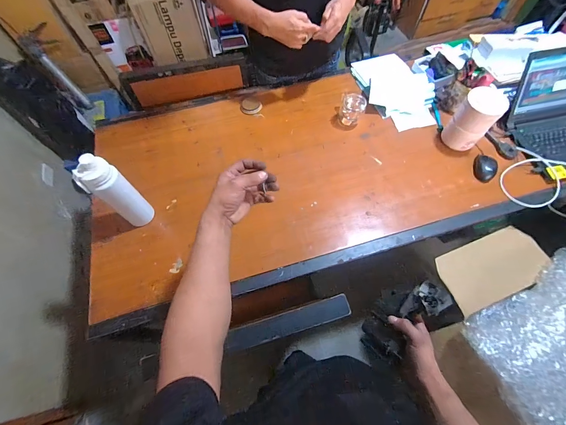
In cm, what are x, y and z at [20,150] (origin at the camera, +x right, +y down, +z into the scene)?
(-138.2, -32.6, 139.0)

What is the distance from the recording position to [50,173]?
1547 millimetres

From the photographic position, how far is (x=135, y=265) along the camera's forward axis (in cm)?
76.4

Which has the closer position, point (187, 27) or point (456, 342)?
point (456, 342)

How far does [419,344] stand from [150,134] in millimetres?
1038

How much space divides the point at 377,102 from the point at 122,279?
104.9 centimetres

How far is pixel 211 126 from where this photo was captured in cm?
101.2

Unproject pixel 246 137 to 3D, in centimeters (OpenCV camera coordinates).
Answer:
(-13.7, -28.0, 98.2)

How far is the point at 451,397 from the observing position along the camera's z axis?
42.1 cm

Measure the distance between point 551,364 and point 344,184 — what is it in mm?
707

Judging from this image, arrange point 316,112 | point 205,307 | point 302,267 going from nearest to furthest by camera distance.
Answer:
point 205,307
point 302,267
point 316,112

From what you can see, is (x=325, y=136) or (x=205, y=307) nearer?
(x=205, y=307)

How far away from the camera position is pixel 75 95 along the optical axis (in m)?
1.893

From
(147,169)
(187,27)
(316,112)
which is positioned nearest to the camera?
(147,169)

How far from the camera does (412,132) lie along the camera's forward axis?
98.8 centimetres

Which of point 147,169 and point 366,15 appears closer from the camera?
point 147,169

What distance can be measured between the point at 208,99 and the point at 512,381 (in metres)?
1.336

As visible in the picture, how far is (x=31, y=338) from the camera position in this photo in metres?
1.098

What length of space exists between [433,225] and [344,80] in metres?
0.698

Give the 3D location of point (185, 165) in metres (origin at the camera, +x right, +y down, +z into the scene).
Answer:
(-0.340, -0.163, 0.924)

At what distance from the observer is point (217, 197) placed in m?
0.452

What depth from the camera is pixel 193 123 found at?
1021 mm

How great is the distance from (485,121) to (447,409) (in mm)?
799
